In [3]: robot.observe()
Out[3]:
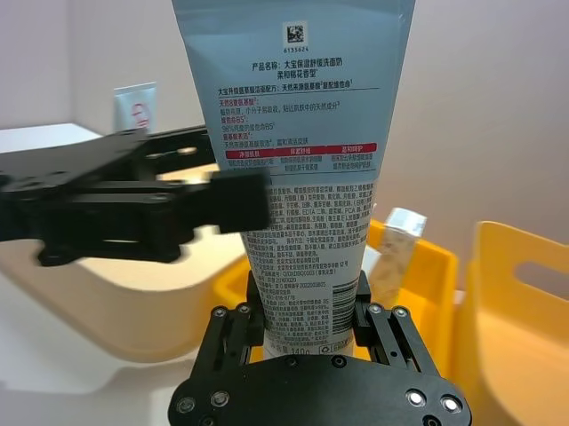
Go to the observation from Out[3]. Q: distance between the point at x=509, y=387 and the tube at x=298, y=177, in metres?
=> ~0.359 metres
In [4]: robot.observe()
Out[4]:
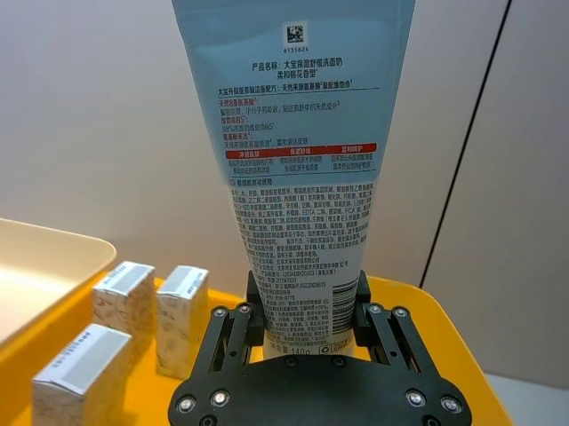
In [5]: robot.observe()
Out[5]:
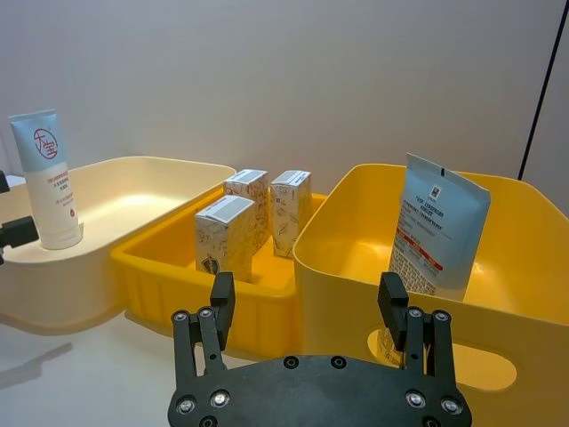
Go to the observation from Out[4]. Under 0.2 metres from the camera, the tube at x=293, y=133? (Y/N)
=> Y
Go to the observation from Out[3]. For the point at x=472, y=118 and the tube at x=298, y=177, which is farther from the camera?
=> the point at x=472, y=118
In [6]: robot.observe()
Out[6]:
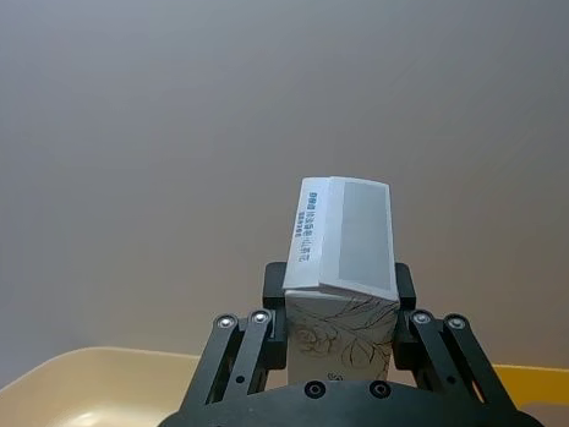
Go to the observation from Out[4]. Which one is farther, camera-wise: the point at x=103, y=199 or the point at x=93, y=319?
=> the point at x=103, y=199
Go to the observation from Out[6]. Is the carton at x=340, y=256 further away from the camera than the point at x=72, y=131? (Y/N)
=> N
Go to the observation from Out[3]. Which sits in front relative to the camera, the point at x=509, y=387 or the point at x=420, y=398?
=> the point at x=420, y=398
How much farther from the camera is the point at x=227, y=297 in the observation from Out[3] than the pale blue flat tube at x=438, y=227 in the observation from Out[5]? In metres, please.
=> 0.056 metres
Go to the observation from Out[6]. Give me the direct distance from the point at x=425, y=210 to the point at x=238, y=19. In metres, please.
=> ~0.242 metres
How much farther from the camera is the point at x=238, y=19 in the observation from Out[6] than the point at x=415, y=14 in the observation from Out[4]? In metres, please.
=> 0.081 metres
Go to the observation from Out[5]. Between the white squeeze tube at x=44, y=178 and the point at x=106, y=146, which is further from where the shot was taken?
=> the point at x=106, y=146
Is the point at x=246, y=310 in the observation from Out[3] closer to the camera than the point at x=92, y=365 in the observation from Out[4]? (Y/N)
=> Y
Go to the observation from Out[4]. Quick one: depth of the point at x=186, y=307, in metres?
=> ~0.331 metres
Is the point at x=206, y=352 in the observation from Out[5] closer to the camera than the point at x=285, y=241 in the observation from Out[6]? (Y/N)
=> Y
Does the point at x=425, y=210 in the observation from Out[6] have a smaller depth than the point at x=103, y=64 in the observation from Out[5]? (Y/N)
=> Y
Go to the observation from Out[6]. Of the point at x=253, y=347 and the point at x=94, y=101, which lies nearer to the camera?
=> the point at x=253, y=347
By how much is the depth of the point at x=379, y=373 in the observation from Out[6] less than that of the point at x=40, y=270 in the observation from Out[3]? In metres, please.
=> 0.133 metres
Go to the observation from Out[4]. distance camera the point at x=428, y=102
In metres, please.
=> ~0.377 metres
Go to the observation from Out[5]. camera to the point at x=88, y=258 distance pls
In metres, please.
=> ~0.304 metres
